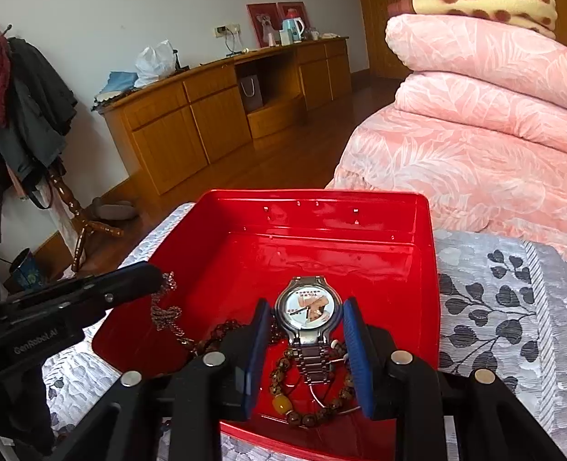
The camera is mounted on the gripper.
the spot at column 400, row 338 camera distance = 20.9 cm
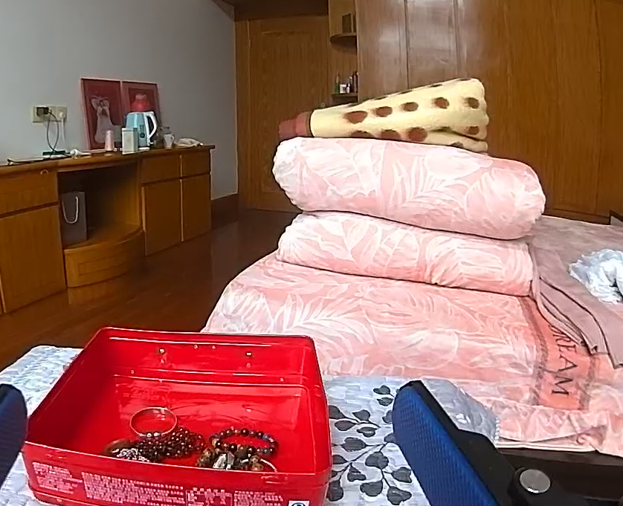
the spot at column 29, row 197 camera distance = 161.8 cm
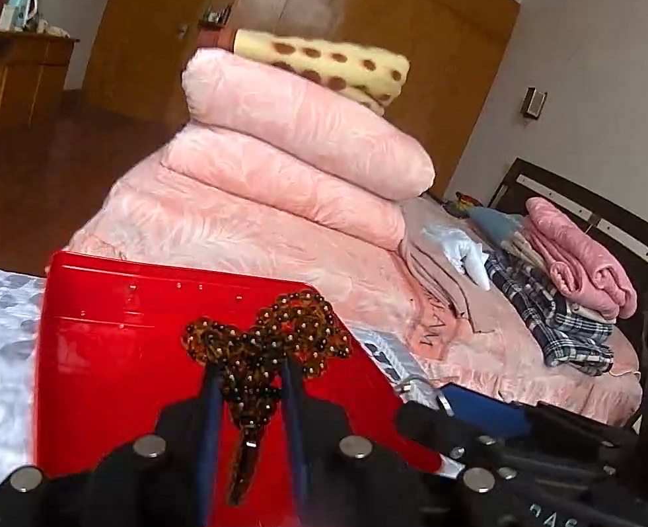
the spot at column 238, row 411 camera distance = 12.0 cm
